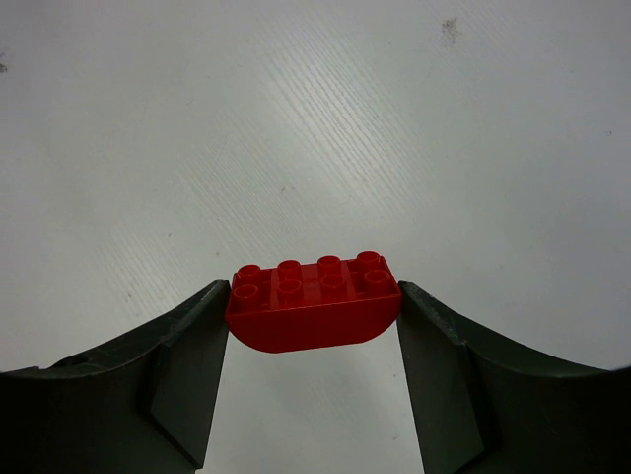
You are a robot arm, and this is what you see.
How far into the scene is the spot at pixel [32, 51], counting from the camera? Answer in cm.
Its depth is about 30.9 cm.
How far back from the lens is the spot at pixel [107, 29]? Answer in cm.
Roughly 30.8 cm.
For this image, determine the depth of the spot at pixel [30, 104]. Answer in cm.
I'd estimate 30.6 cm.
Find the depth of the spot at pixel [232, 183]. Answer in cm.
About 29.3 cm from the camera.
what is distance of the spot at pixel [351, 71] to the camera
Answer in cm.
29.6 cm from the camera.
distance from camera to the spot at pixel [244, 51]? Answer in cm.
It's 30.1 cm away.
Distance of the spot at pixel [507, 67] from the lens? Answer in cm.
About 29.0 cm.
dist the spot at pixel [32, 51] to the spot at pixel [507, 67]? Answer in cm.
That's roughly 37.4 cm.
